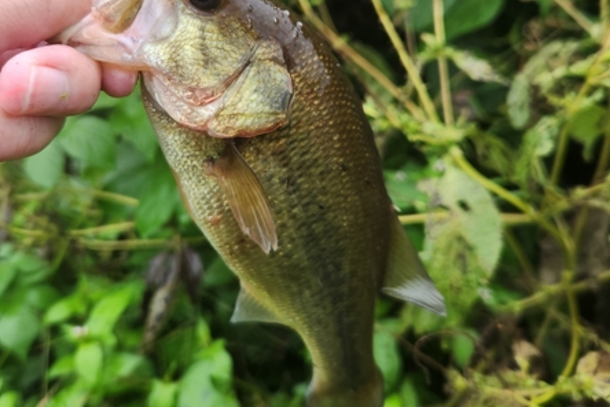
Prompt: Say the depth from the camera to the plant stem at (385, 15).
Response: Its depth is about 38.8 cm.

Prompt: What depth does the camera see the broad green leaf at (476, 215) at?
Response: 32.9 cm or so.

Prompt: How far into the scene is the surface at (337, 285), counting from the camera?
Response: The depth is 30.4 cm.

